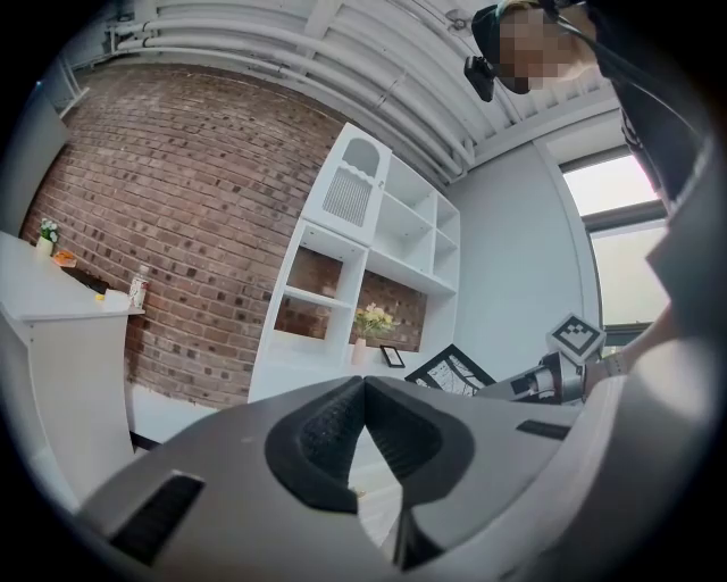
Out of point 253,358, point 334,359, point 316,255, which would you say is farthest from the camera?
point 316,255

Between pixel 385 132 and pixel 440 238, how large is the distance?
3.714 feet

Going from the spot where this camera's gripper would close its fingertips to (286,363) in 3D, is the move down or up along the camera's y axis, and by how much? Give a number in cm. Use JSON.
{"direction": "down", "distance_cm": 18.9}

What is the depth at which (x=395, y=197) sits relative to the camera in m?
1.108

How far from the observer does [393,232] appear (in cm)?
106.7

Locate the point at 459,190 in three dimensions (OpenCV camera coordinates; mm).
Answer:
(1035, -1070, 1547)

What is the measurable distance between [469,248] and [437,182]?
34.82 inches

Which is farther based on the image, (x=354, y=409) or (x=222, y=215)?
(x=222, y=215)

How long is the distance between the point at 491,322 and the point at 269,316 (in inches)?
51.29

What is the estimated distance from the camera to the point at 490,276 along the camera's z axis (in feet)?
3.650

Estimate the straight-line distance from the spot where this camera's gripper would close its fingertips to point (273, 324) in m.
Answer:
0.479

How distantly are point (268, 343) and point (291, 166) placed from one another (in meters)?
0.960

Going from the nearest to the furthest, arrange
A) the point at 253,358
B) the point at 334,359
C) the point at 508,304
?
the point at 334,359, the point at 253,358, the point at 508,304

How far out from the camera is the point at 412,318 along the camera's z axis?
122.8 cm

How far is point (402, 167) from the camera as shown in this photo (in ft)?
2.897

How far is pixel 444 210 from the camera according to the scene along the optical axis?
1.134m

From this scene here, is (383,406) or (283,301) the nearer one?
(383,406)

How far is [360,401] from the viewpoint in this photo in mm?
100

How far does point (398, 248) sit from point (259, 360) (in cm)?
96.6

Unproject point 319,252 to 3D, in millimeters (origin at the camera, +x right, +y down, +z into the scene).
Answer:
(-209, -181, 808)

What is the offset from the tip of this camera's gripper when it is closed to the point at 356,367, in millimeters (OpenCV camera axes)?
(-37, 288, 605)

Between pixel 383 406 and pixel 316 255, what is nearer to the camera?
pixel 383 406

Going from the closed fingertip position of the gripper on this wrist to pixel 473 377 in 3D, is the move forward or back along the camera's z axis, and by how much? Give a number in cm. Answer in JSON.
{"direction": "forward", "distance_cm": 10.8}

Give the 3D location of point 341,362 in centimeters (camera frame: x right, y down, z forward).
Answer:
(-7.7, 26.0, 58.8)

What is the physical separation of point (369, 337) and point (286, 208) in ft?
2.853

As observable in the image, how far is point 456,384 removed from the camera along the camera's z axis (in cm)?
22.2

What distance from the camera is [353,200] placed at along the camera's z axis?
2.172 ft
